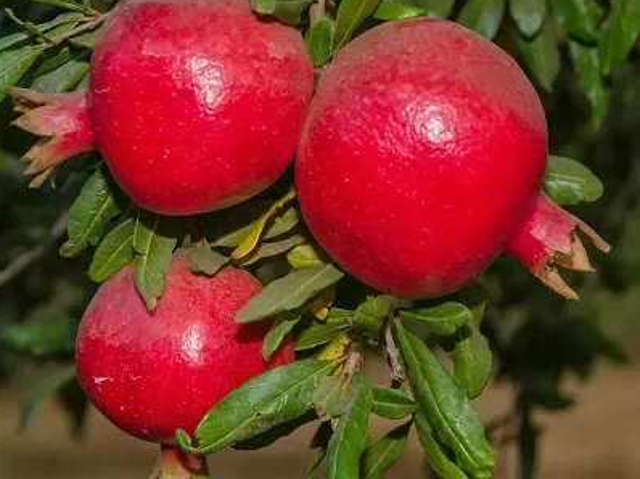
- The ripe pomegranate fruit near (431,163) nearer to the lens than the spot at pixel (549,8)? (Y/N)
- Y
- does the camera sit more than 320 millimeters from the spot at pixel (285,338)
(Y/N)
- Y
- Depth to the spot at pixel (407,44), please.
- Maybe 647 millimeters.
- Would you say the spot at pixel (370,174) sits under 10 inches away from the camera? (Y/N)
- N
